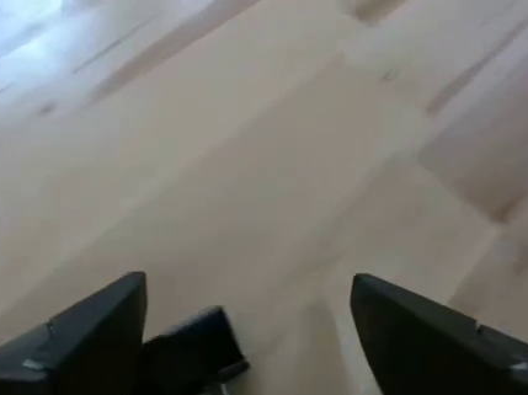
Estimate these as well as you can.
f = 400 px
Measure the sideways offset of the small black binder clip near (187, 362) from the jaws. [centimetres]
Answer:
Left by 1.9 centimetres
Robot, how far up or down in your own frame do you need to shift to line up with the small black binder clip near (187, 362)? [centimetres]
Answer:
Down by 1.5 centimetres
